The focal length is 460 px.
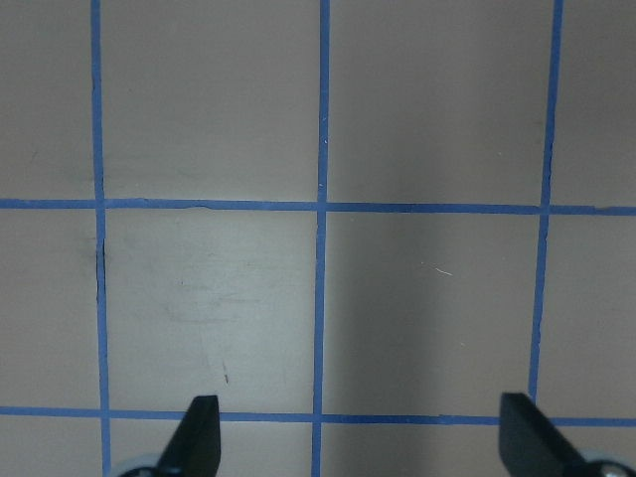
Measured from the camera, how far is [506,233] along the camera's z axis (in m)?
0.500

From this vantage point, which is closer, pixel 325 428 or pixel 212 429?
pixel 212 429

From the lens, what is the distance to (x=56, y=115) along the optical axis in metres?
0.491

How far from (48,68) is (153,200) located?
17.7cm

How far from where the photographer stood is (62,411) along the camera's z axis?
522mm

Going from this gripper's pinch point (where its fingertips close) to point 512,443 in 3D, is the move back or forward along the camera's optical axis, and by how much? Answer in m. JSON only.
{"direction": "back", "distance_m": 0.025}

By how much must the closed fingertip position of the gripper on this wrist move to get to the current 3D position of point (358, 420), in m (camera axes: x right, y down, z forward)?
(0.029, 0.149, 0.360)

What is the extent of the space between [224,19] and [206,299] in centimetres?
30.0

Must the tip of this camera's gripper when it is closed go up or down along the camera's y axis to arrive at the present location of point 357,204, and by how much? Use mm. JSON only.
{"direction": "up", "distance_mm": 95}

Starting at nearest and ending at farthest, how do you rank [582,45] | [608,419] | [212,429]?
1. [212,429]
2. [582,45]
3. [608,419]

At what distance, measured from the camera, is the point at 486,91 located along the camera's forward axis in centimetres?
48.6

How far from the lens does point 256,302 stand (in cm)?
50.9

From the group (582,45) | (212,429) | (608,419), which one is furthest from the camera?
(608,419)

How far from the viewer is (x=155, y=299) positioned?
1.671 feet

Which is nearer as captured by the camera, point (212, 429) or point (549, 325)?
point (212, 429)

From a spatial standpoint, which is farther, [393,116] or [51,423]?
[51,423]

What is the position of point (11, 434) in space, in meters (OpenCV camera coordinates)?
(-0.358, 0.227, 0.525)

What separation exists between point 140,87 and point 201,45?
79 millimetres

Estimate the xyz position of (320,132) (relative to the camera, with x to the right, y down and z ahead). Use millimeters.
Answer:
(-2, -112, 492)

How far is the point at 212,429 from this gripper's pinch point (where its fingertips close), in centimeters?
5.1

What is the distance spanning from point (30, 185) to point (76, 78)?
0.126m

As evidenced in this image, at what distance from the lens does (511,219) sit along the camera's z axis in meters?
0.499

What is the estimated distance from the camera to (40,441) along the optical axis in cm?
52.6

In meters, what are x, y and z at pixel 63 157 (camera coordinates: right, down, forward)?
(-0.280, -0.087, 0.495)

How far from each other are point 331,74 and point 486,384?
381mm

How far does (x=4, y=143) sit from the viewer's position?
1.621 feet

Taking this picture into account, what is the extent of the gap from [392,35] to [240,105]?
0.575ft
